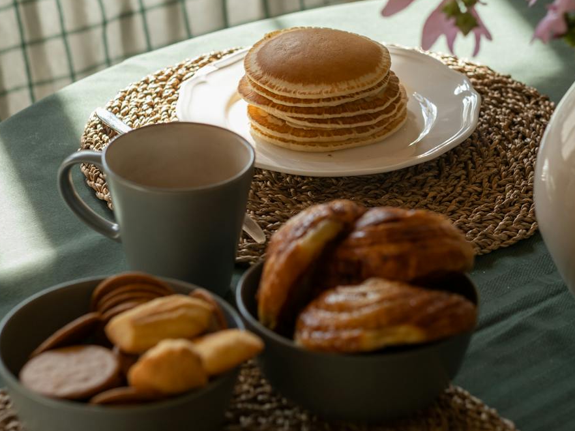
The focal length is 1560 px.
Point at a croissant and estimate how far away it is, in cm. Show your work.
Location: (381, 317)
Endpoints: (296, 323), (474, 310)
Span in pixels = √((474 - 296)² + (323 - 310)²) = 178 px
Physical span ≈ 9.9 cm
Depth = focal length · physical span / span in pixels = 1560 · 9.9 / 178 = 86.8 cm
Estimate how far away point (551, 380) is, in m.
0.987
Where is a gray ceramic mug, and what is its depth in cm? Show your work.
Location: (173, 199)
Endpoints: (77, 152), (239, 233)
Span in pixels = √((239 - 77)² + (233 - 152)²) = 181 px
Physical span ≈ 11.9 cm
Depth = focal length · physical span / span in pixels = 1560 · 11.9 / 181 = 102.6 cm
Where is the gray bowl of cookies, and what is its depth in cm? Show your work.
Location: (121, 368)
Endpoints: (0, 372), (260, 349)
Span in pixels = √((260 - 0)² + (372 - 349)²) = 261 px
Physical span ≈ 14.3 cm
Depth = focal length · physical span / span in pixels = 1560 · 14.3 / 261 = 85.5 cm
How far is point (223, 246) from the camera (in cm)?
102.4
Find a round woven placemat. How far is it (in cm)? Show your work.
Location: (433, 184)
Endpoints: (85, 137), (530, 173)
Span in pixels = √((530 - 85)² + (173 - 137)²) = 446 px
Physical span ≈ 35.0 cm
Depth = focal length · physical span / span in pixels = 1560 · 35.0 / 446 = 122.4 cm
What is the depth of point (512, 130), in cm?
129.9
